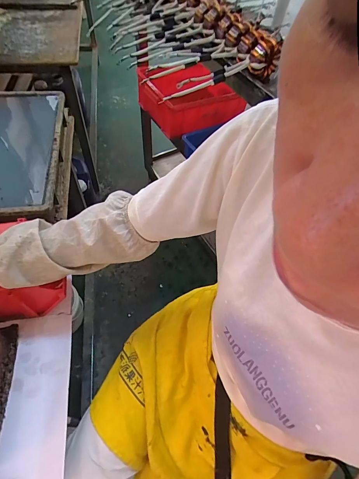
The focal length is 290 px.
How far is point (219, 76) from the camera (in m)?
0.66
